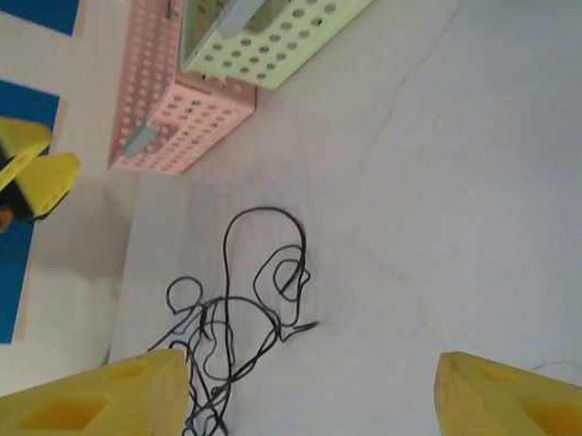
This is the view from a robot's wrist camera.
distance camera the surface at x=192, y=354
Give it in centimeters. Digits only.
42.9
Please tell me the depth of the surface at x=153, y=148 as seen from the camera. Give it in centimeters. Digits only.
46.0
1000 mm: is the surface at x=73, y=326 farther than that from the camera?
Nope
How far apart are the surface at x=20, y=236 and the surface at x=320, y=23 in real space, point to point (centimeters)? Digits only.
63.5
